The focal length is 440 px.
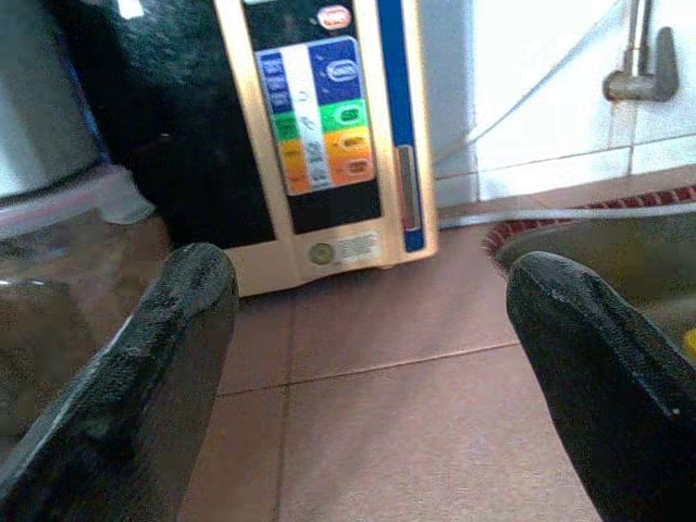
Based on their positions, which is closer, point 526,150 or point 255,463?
point 255,463

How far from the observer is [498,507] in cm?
19.1

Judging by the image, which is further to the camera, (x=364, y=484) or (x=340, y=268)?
(x=340, y=268)

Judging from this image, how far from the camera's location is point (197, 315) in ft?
0.244

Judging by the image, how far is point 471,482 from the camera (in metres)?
0.204

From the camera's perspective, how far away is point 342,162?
0.320 m

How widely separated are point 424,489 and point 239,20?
11.25 inches

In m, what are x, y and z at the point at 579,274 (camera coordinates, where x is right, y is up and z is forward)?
(0.044, -0.003, 0.085)

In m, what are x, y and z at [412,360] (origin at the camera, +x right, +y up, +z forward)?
(0.040, -0.067, 0.289)

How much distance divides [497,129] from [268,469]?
1.380ft

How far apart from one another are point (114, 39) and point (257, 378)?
0.773 feet

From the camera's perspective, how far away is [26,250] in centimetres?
22.4

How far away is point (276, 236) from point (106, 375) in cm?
27.9

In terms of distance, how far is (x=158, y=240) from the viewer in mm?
288

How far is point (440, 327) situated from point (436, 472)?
0.390 ft

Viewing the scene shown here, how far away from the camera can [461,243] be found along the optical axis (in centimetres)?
43.2

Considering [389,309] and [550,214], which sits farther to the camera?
[550,214]

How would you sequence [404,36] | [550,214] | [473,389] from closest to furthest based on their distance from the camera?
[473,389] < [404,36] < [550,214]

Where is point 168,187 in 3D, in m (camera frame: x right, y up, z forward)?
(-0.132, 0.051, 0.314)

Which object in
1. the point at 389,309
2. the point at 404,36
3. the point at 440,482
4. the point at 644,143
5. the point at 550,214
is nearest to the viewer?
the point at 440,482

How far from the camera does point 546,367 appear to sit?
0.283 feet

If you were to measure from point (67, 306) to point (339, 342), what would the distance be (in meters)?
0.169

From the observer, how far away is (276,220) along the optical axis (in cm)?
33.1
